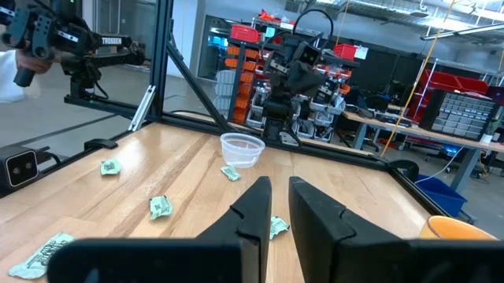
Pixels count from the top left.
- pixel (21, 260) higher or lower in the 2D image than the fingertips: lower
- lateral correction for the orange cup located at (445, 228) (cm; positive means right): 22.1
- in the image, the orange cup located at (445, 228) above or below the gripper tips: below
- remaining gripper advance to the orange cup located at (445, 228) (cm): 15.4
